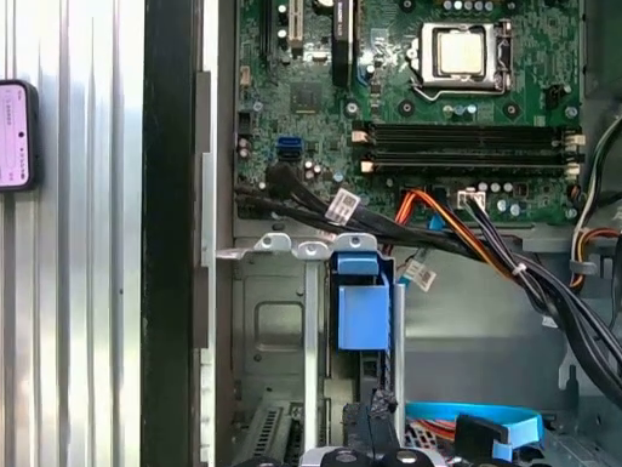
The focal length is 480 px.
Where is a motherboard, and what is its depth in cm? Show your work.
Location: (412, 63)
Edge pixels: (238, 81), (578, 81)
Apparent size = 578 - 238 = 340 px
True size: about 24.3 cm
Depth = focal length * true size / apparent size = 480 * 24.3 / 340 = 34.3 cm
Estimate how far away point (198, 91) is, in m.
0.185
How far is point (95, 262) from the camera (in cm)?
35.2
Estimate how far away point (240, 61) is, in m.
0.337
